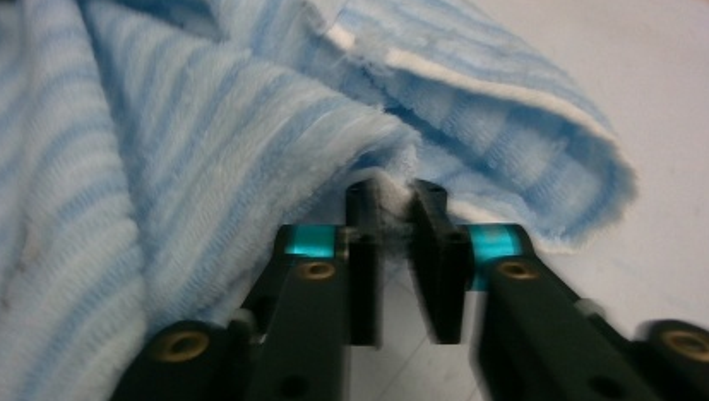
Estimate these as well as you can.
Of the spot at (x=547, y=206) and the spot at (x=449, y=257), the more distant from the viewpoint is the spot at (x=547, y=206).
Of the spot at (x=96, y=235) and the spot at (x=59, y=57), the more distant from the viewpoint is the spot at (x=59, y=57).
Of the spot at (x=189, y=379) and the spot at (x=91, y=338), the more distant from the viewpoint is the spot at (x=91, y=338).
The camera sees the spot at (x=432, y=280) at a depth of 7.7 cm.
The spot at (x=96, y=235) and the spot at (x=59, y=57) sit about 7.2 cm from each other.
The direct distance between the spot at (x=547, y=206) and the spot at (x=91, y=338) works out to 11.9 cm.
